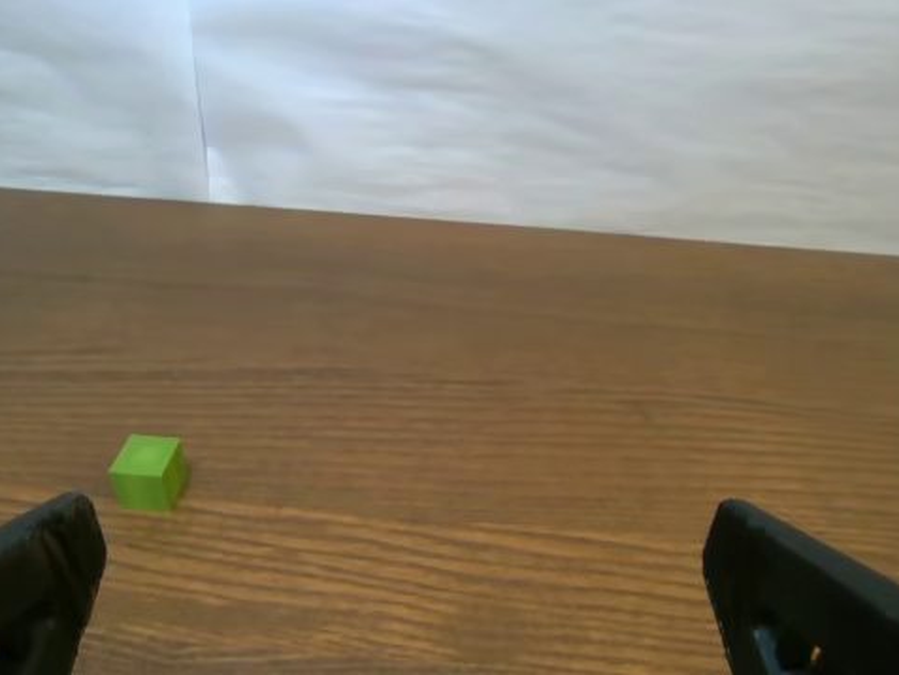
How big is the sideways gap from the hand to the green cube, and which way (m)?
Left: 0.126 meters.
What's the remaining forward stroke to the green cube (m)?
About 0.160 meters.
